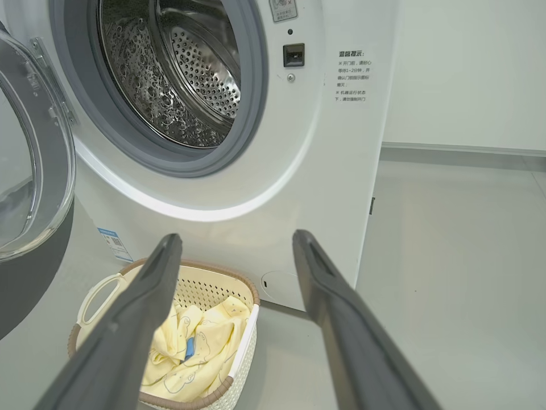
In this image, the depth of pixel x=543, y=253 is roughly 0.659 m.
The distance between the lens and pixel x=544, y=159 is 0.949 m.
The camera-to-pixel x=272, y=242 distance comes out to 0.451 m.
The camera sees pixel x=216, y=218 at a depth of 0.459 m.
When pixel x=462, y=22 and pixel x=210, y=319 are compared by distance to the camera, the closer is pixel x=210, y=319.
